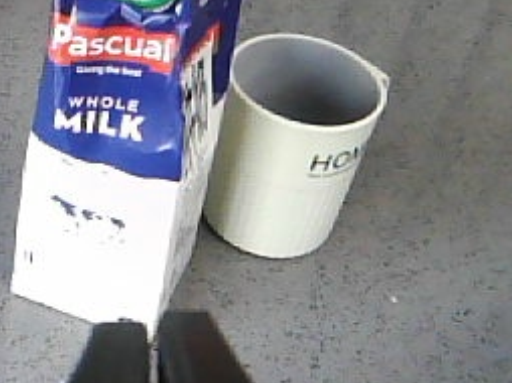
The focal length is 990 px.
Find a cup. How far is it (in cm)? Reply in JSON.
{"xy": [307, 101], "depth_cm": 54.9}
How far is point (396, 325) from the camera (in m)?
0.51
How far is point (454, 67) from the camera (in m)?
0.70
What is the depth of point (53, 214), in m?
0.44
